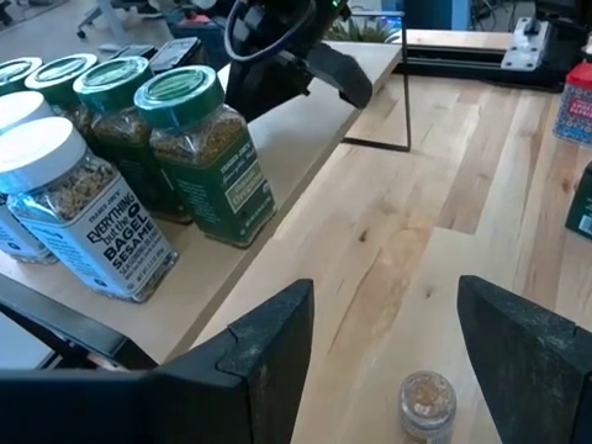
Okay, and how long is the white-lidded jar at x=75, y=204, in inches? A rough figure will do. 4
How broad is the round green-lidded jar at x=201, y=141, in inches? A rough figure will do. 2
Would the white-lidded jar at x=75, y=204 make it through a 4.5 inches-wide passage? yes
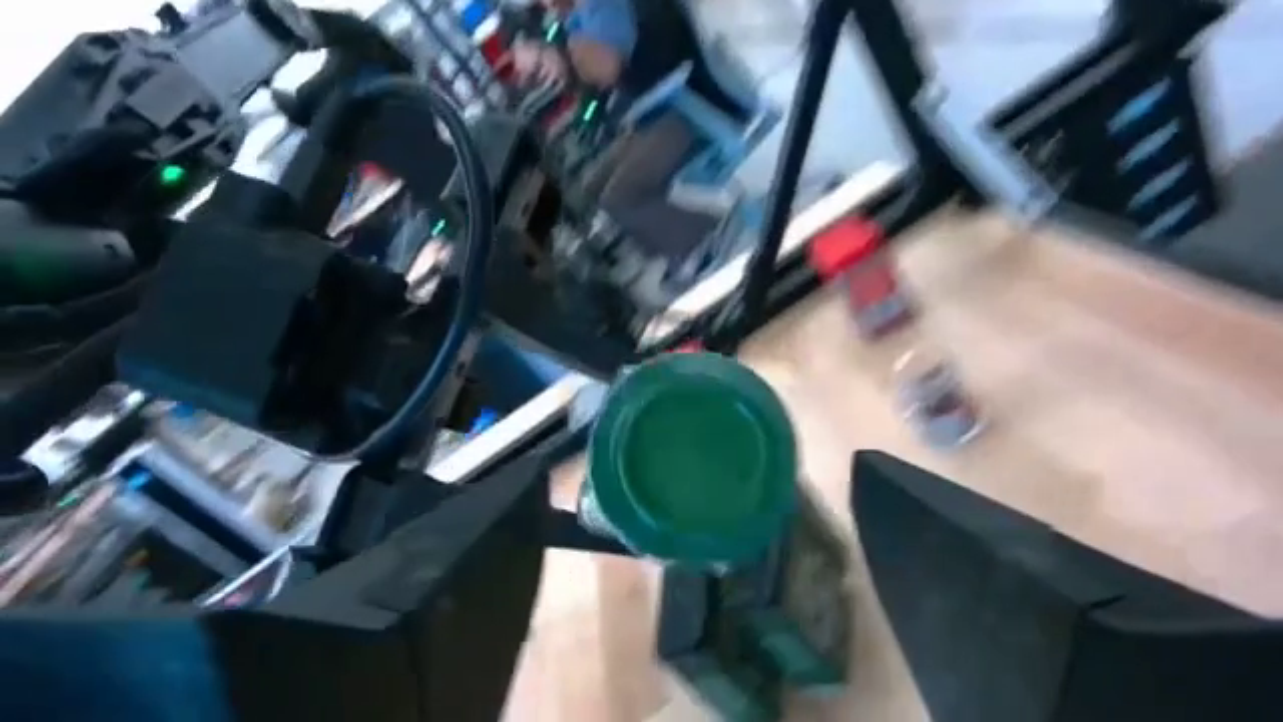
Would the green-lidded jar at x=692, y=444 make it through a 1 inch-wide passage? no
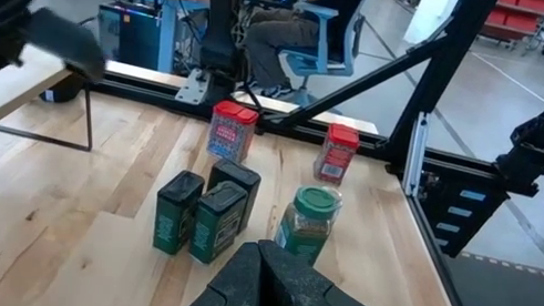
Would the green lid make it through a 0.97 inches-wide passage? no
